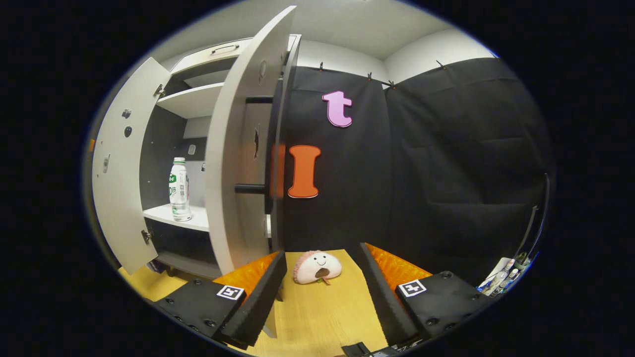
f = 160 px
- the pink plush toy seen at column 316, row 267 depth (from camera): 23 inches.
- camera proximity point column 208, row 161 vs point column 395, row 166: Point column 208, row 161.
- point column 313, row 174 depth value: 36 inches.
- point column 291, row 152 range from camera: 34 inches.
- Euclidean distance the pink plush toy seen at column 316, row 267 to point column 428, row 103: 50 inches.
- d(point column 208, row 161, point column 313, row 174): 32 inches.
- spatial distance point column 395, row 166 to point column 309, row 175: 24 inches.
